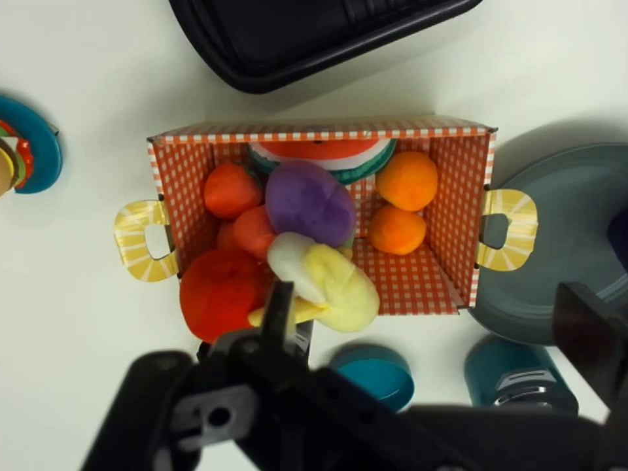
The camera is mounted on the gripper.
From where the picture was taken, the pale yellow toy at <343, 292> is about 36.8 cm away.
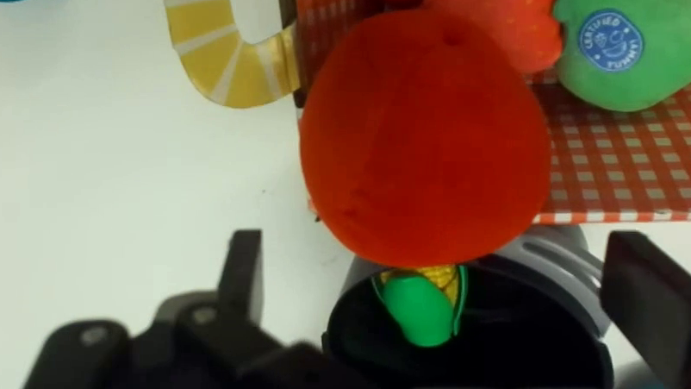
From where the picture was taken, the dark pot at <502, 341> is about 32.0 cm away.
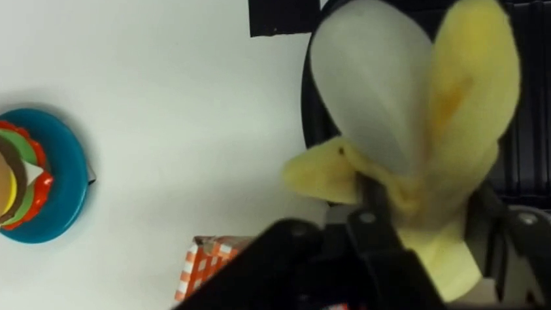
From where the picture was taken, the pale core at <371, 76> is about 15.4 cm away.
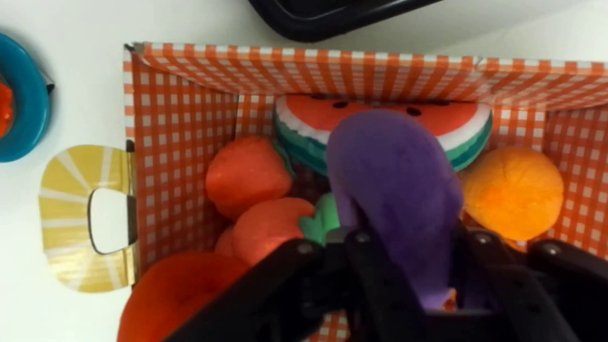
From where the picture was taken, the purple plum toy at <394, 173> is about 15.0 cm away.
